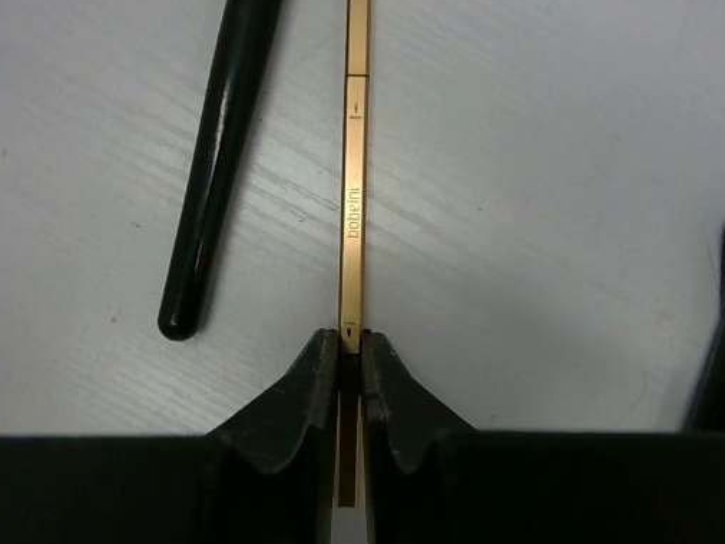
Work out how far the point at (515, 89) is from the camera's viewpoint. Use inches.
6.0 inches
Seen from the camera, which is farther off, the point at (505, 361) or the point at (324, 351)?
the point at (505, 361)
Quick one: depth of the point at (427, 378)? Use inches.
6.0 inches
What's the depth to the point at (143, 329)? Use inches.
5.9 inches
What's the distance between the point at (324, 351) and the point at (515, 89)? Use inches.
3.4 inches
